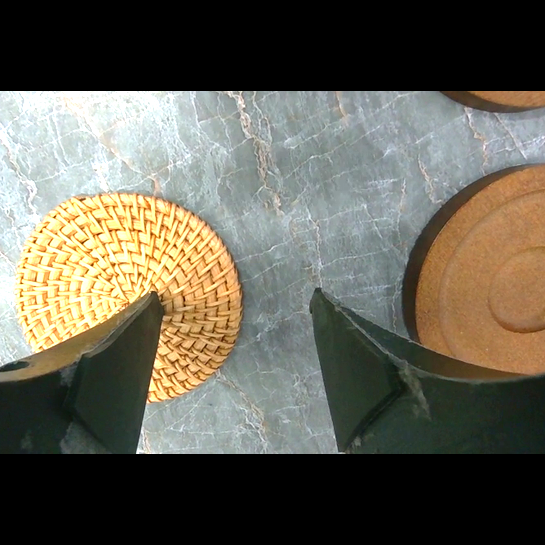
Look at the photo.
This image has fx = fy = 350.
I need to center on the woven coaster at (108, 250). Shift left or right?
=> Left
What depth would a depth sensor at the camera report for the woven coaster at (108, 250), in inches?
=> 6 inches
